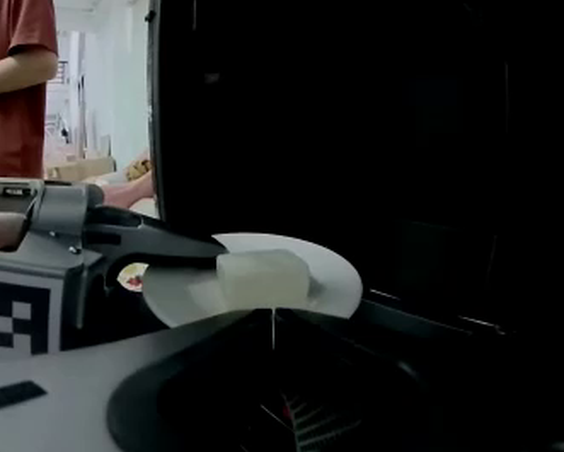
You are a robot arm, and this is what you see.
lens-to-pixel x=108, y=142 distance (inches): 106.4
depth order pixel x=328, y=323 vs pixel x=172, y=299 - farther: pixel x=172, y=299
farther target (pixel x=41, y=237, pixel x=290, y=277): pixel x=290, y=277
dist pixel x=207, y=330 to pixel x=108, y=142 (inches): 139.3
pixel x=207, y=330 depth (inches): 3.3
